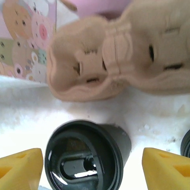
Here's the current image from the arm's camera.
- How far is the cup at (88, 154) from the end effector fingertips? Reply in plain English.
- About 0.053 m.
